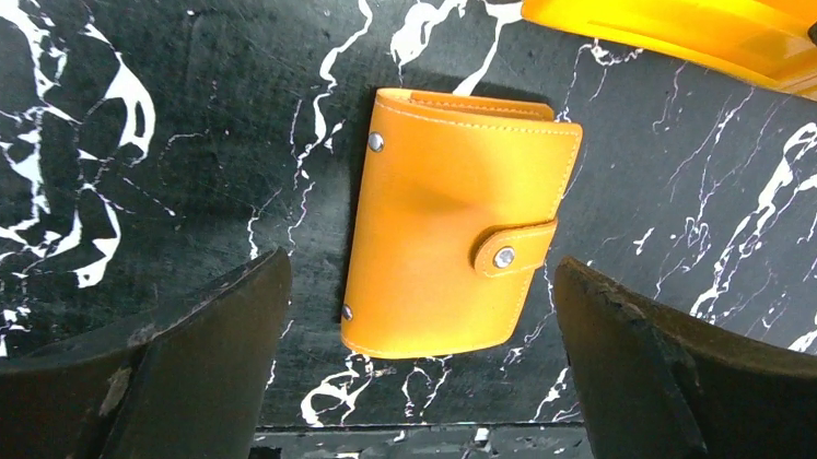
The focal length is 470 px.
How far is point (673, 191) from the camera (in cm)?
22.9
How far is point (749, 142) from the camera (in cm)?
22.9
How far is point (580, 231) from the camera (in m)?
0.22
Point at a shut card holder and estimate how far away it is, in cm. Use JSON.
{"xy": [453, 221], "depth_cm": 16.5}
